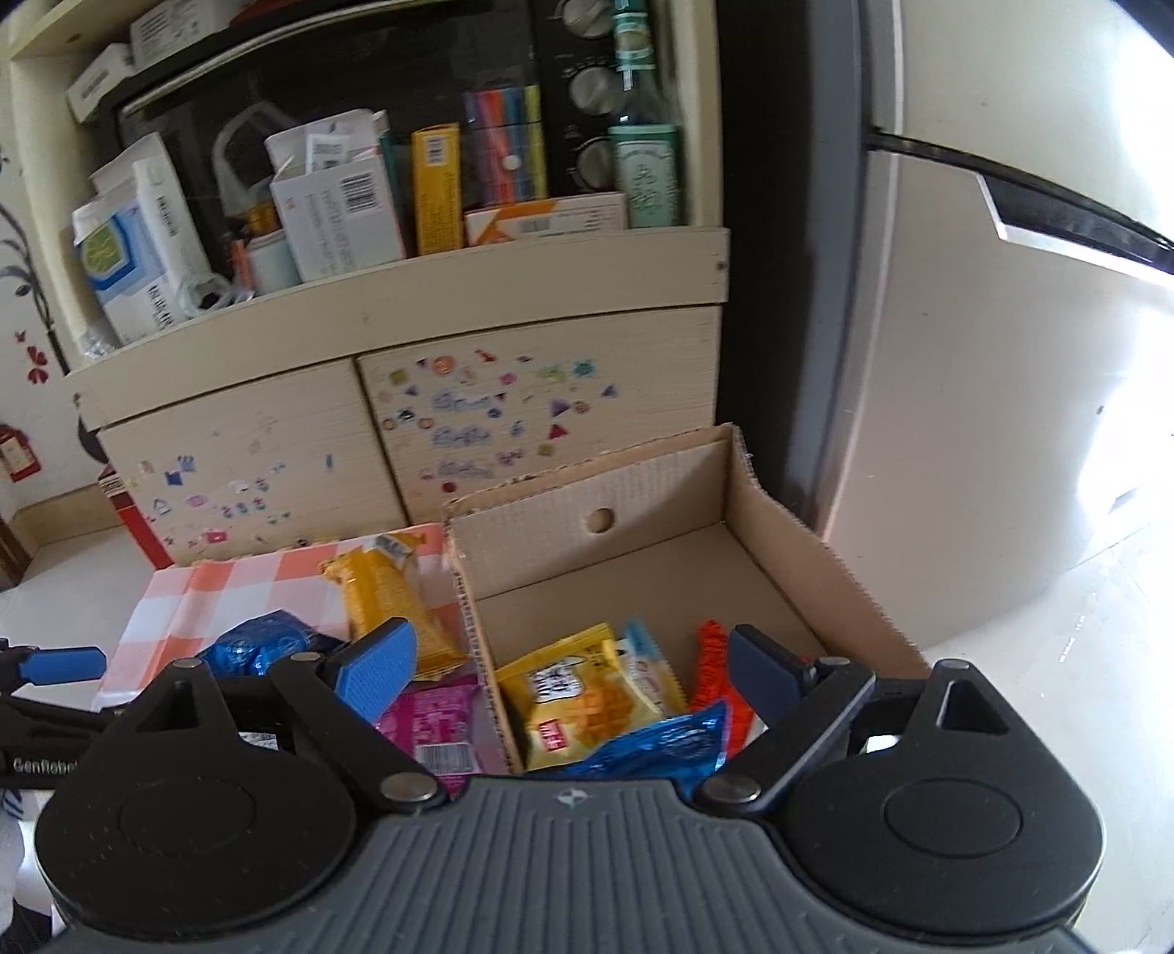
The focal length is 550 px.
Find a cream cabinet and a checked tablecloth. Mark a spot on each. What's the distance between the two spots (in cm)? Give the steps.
Cream cabinet: at (412, 434), depth ≈ 39.9 cm
Checked tablecloth: at (199, 595), depth ≈ 39.2 cm
Difference in the image plane ≈ 24.5 cm
Depth difference = 39.9 - 39.2 = 0.7 cm
Distance = sqrt(difference in the image plane^2 + depth difference^2) = sqrt(24.5^2 + 0.7^2) = 24.5 cm
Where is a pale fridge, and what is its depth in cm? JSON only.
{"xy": [991, 368], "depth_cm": 30.7}
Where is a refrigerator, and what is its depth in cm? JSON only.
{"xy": [954, 331], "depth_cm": 28.6}
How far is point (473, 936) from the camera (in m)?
0.036
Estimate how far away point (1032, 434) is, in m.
0.357
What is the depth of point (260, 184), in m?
0.332
